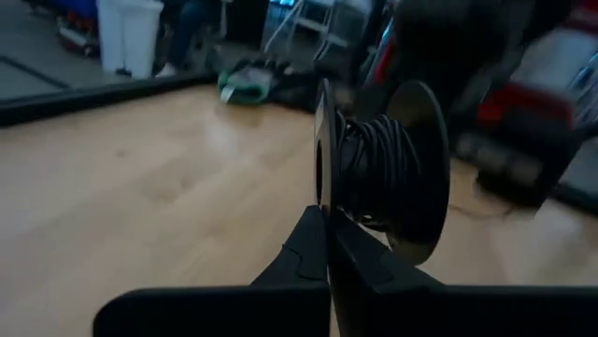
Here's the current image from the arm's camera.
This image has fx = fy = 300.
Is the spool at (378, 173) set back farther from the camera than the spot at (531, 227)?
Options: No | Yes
No
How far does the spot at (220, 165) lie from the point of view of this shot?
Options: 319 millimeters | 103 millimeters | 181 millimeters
319 millimeters
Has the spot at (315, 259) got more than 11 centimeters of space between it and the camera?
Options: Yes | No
No
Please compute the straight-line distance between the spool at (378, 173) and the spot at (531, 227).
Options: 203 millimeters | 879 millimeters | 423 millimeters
423 millimeters
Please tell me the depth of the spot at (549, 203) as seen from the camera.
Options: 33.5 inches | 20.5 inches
20.5 inches
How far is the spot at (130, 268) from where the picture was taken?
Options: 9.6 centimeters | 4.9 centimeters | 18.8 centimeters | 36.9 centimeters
18.8 centimeters
